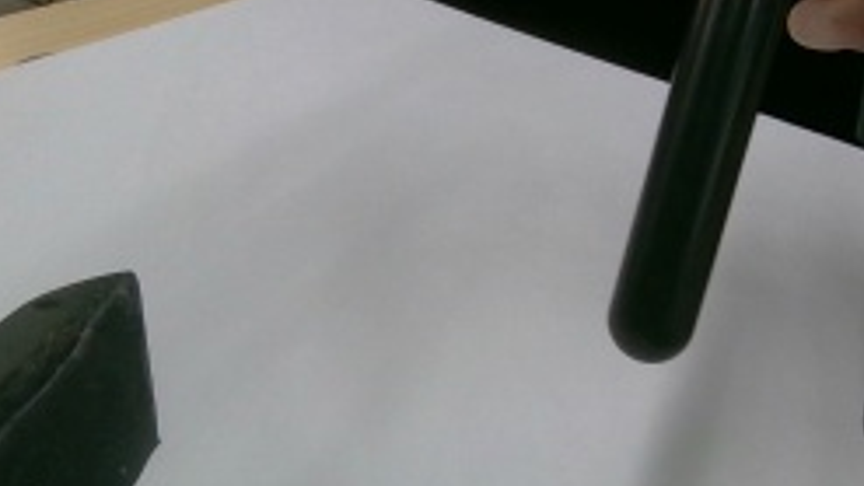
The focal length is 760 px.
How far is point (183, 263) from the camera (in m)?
0.289
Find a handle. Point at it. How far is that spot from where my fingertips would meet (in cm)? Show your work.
Where the fingertips would meet: at (499, 298), depth ~ 11.4 cm
Handle: at (718, 78), depth ~ 13.3 cm
Forward = object depth - fingertip depth = 13.3 - 11.4 = 1.9 cm
Right of the fingertips ~ 4.0 cm
Down from the fingertips ~ -3.7 cm
Straight-line distance = sqrt(forward**2 + right**2 + down**2) = sqrt(1.9**2 + 4.0**2 + (-3.7)**2) = 5.8 cm
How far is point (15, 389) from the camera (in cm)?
6.5
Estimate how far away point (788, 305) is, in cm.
33.7
